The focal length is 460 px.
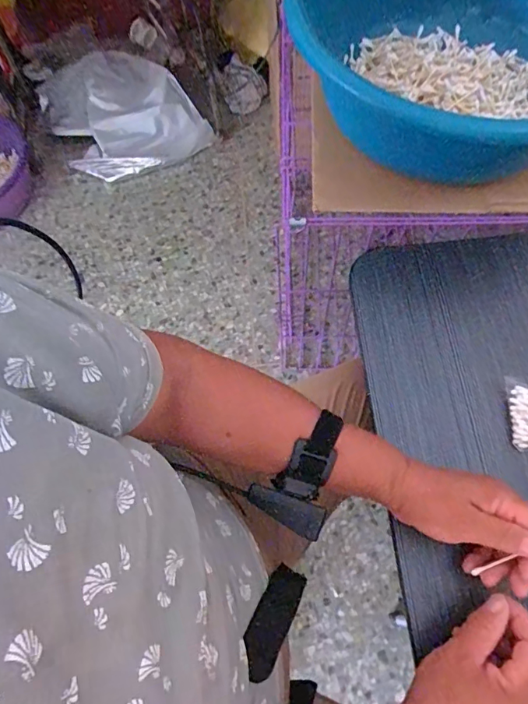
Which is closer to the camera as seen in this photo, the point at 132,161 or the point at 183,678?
the point at 183,678

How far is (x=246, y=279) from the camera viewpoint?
3.543 feet

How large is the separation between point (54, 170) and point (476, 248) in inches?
43.68

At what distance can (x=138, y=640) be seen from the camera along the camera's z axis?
224 mm

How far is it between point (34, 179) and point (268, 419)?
3.779 ft

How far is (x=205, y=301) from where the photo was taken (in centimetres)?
107.2

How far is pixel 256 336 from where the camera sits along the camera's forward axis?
40.69 inches

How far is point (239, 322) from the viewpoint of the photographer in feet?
3.44

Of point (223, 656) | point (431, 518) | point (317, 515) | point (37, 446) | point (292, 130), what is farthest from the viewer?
point (292, 130)

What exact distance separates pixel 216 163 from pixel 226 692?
1.13 metres

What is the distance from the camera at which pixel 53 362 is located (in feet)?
0.76

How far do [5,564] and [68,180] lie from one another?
1192 millimetres

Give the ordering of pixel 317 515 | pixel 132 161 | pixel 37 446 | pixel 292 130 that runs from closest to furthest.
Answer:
pixel 37 446 → pixel 317 515 → pixel 292 130 → pixel 132 161

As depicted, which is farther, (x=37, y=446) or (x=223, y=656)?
(x=223, y=656)

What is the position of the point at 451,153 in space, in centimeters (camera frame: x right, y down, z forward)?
(20.4, -21.6, 50.3)

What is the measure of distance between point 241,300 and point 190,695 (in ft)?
2.86

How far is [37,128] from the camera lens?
1.18 meters

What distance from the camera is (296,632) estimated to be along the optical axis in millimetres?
815

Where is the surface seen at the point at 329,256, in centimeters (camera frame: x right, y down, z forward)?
(15.3, -22.2, 107.6)

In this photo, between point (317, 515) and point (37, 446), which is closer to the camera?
point (37, 446)

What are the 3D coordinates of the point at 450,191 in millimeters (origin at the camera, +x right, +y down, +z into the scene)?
(220, -189, 547)

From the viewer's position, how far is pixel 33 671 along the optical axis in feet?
0.58

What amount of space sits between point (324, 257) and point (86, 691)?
0.97 m
